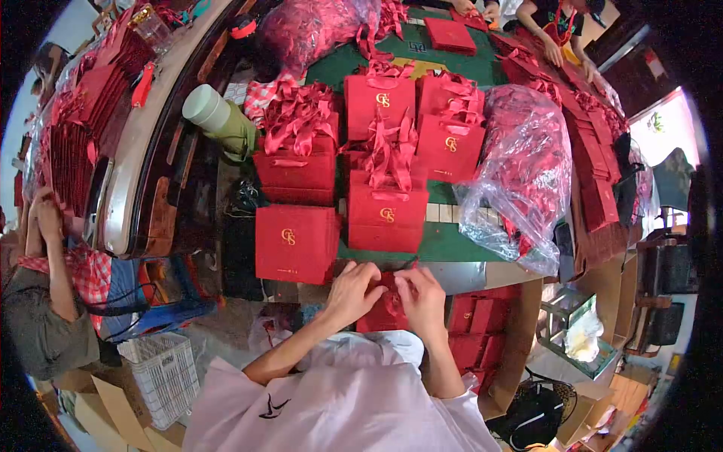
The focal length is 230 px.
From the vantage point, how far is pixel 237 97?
1.703 ft

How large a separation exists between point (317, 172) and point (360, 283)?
8.16 inches

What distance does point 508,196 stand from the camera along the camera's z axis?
1.191ft

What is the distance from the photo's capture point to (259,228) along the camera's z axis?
423 mm

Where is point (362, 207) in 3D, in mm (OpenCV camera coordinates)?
(20, -30, 417)

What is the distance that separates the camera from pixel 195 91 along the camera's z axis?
28.2 centimetres

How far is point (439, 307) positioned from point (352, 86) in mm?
449

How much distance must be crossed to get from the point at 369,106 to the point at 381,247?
0.949 feet

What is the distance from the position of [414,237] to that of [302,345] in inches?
11.20

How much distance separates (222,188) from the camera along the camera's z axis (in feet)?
1.724

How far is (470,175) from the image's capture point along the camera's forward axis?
0.465 meters

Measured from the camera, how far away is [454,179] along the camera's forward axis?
1.565 feet

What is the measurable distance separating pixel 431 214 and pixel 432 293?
0.629 feet

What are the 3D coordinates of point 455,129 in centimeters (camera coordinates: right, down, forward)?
(21.2, -19.2, 41.0)

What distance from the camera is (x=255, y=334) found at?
66.3 cm

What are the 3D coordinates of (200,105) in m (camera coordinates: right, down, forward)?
(-0.242, -0.189, 0.277)

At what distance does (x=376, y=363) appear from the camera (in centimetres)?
43.7

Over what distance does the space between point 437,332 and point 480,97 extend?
0.465m
